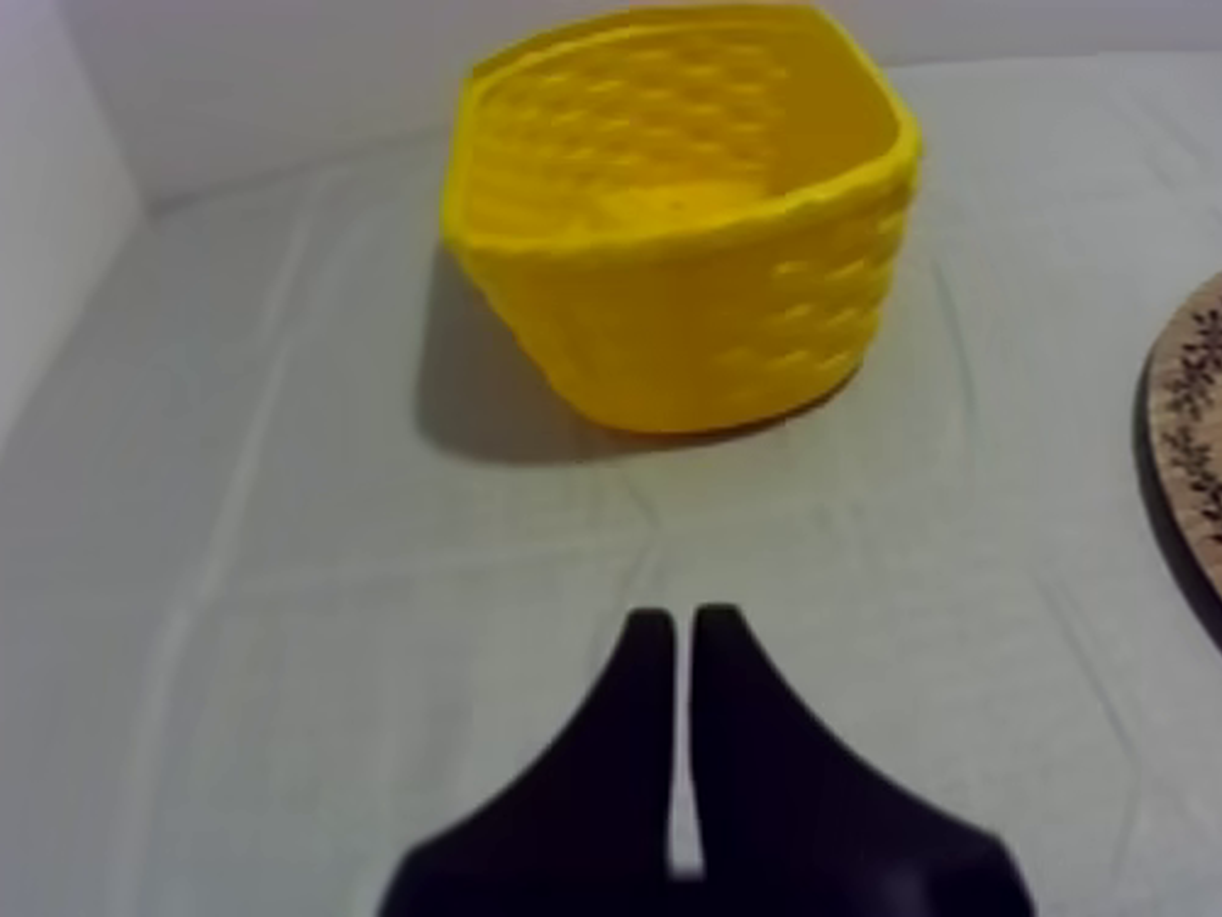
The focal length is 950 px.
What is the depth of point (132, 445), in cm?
49.2
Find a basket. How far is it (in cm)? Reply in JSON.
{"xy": [691, 230], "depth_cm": 32.1}
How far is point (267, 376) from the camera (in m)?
0.51
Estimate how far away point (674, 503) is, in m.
0.39
